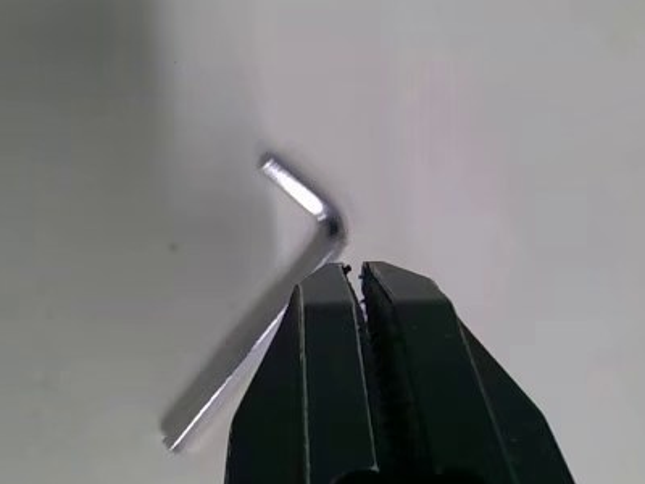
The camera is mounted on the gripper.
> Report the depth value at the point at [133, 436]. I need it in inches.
5.5
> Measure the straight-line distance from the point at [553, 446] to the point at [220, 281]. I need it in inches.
3.9
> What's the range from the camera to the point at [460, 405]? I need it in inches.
2.6
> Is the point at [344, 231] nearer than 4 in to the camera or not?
Nope.
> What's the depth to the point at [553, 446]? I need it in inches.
2.5
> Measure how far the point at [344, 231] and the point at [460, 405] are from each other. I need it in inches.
3.6
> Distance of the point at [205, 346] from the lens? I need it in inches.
5.8
